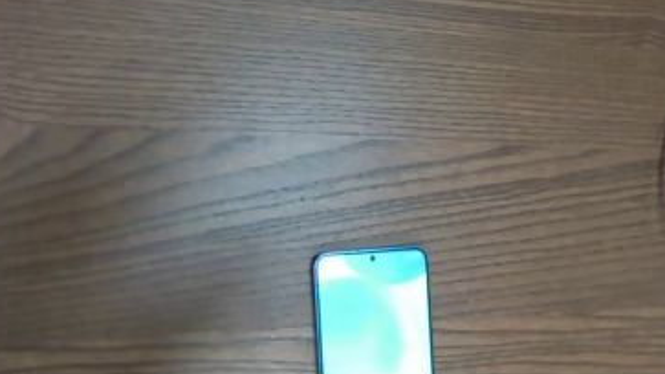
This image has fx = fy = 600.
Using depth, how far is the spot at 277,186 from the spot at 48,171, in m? Looks like 0.128 m.
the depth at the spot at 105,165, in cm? Approximately 34.7 cm.
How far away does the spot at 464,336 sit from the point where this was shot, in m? The depth is 0.395 m.
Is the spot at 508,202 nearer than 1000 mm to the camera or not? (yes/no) yes
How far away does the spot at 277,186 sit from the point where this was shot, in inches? Depth: 14.6 in.
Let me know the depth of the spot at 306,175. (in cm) I'd say 37.5 cm.
